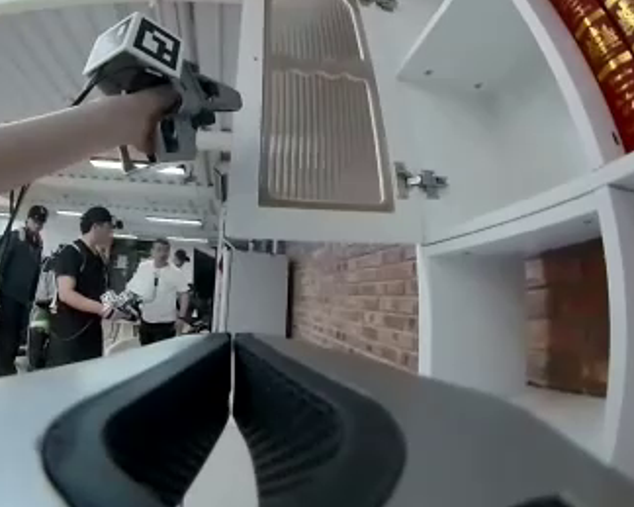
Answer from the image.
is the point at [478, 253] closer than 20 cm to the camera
No.
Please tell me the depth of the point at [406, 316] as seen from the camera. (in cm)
Approximately 104.9 cm.
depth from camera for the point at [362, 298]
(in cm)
Approximately 137.4 cm.
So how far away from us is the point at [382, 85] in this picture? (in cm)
Approximately 49.7 cm.
